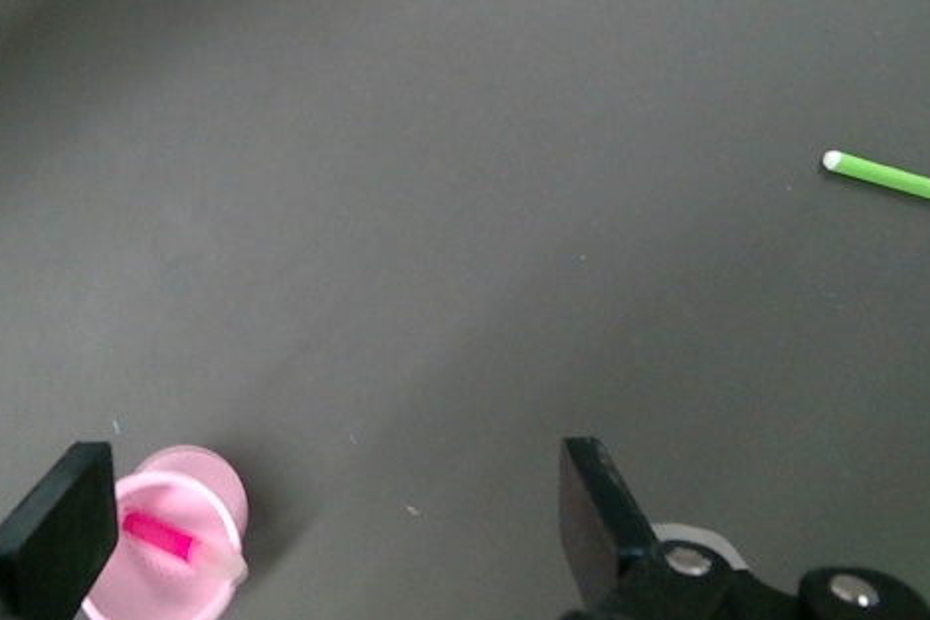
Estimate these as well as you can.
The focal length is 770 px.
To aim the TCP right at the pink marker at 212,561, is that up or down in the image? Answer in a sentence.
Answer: Camera frame says down.
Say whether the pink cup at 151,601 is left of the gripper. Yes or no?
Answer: Yes
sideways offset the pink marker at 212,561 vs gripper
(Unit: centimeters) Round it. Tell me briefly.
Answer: Looks like 9 cm to the left.
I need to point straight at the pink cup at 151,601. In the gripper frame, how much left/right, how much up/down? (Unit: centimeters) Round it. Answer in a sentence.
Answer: Move 13 cm to the left and 20 cm down.
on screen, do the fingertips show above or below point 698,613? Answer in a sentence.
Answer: In the camera image, the fingertips are above point 698,613.
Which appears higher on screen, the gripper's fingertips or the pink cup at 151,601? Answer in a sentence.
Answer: The gripper's fingertips are higher in the camera image.
